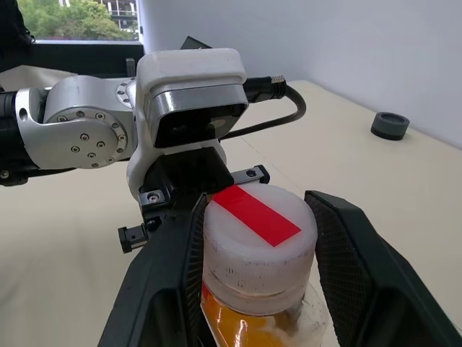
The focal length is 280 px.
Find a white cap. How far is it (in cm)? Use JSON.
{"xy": [258, 278], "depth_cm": 8.4}
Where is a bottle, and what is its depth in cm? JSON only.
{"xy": [260, 301], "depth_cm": 9.0}
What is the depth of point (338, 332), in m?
0.071
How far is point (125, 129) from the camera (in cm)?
20.4
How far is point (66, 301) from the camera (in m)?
0.252
